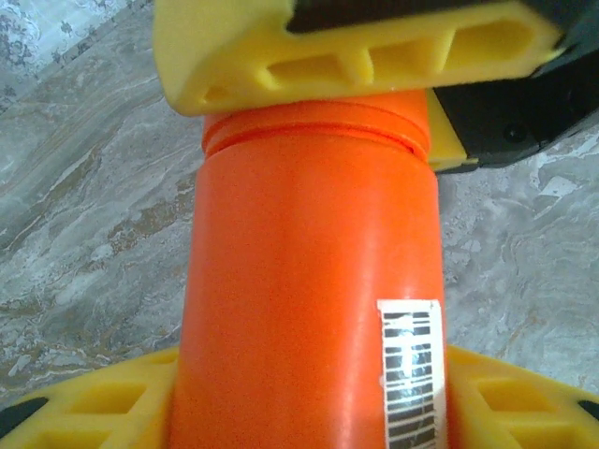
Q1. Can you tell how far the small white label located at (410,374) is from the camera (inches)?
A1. About 2.3 in.

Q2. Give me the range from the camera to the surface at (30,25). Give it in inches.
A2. About 14.6 in.

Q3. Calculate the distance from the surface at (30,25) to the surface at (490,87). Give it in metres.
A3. About 0.456 m.

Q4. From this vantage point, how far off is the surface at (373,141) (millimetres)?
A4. About 64 mm.

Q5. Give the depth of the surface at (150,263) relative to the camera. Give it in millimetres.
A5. About 294 mm.

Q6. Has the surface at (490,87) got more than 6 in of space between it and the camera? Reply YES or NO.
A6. NO.

